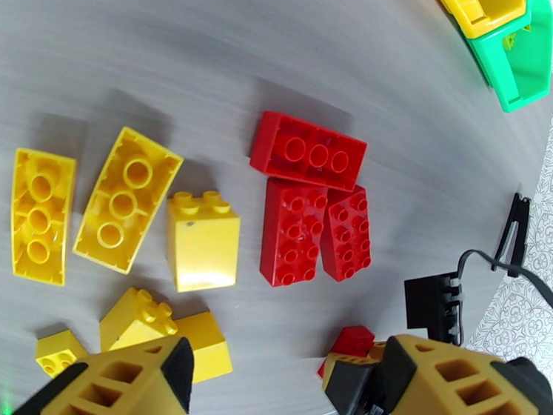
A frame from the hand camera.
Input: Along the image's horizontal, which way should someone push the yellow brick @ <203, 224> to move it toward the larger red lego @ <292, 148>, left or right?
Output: right
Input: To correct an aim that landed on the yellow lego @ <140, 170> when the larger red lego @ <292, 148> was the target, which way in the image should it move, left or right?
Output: right
